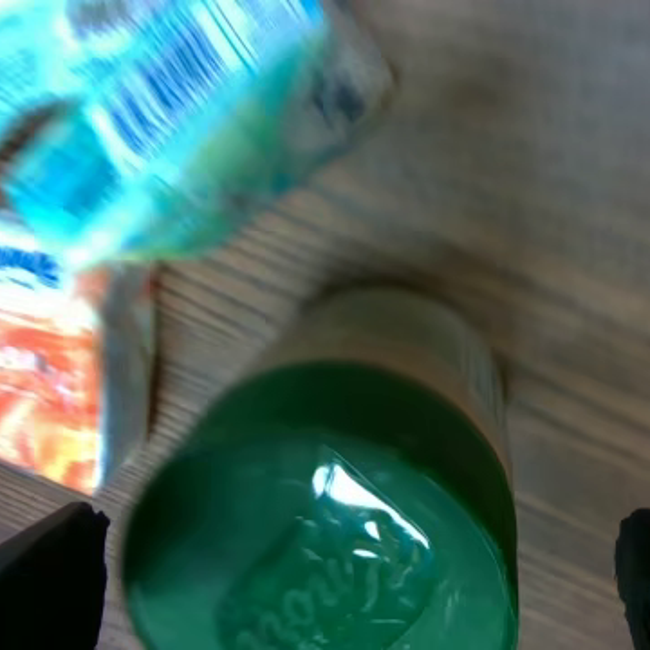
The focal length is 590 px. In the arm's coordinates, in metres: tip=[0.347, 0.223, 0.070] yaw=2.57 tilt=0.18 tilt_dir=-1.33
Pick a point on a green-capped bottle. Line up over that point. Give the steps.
Green-capped bottle: at (322, 529)
Where the gripper would land: (374, 537)
Error right in the image ≈ -0.007 m
Error up in the image ≈ 0.007 m
Image right, in the arm's axes = (cos(yaw), sin(yaw)) = (cos(2.57), sin(2.57)) = (-0.841, 0.541)
Image up, in the arm's axes = (-sin(yaw), cos(yaw)) = (-0.541, -0.841)
Move = error right × image right + error up × image up = -0.007 × (-0.841, 0.541) + 0.007 × (-0.541, -0.841) = (0.002, -0.010) m
Target = tip + move = (0.347, 0.223) + (0.002, -0.010) = (0.349, 0.213) m
Distance to move = √(0.002² + (-0.010)²) = 0.010 m
Lined up already (within 0.02 m)? 0.010 < 0.02, so yes
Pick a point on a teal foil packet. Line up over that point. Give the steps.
Teal foil packet: at (250, 82)
Where the gripper would land: (374, 537)
Error right in the image ≈ -0.026 m
Error up in the image ≈ 0.071 m
Image right, in the arm's axes = (cos(yaw), sin(yaw)) = (cos(2.57), sin(2.57)) = (-0.841, 0.541)
Image up, in the arm's axes = (-sin(yaw), cos(yaw)) = (-0.541, -0.841)
Move = error right × image right + error up × image up = -0.026 × (-0.841, 0.541) + 0.071 × (-0.541, -0.841) = (-0.017, -0.074) m
Target = tip + move = (0.347, 0.223) + (-0.017, -0.074) = (0.330, 0.149) m
Distance to move = √((-0.017)² + (-0.074)²) = 0.076 m
Lined up already (within 0.02 m)? 0.076 ≥ 0.02, so no
